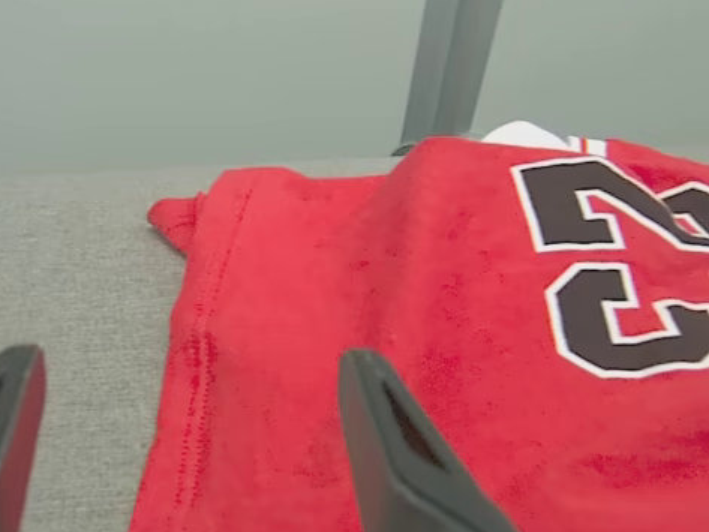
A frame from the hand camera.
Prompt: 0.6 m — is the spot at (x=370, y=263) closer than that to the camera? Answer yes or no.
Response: yes

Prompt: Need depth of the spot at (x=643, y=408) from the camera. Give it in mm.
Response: approximately 236 mm

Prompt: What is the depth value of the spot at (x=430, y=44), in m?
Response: approximately 0.726 m

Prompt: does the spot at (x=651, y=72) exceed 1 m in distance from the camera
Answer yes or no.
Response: no

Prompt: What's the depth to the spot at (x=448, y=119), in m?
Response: approximately 0.779 m

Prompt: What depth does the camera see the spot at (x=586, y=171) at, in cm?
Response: approximately 29.8 cm

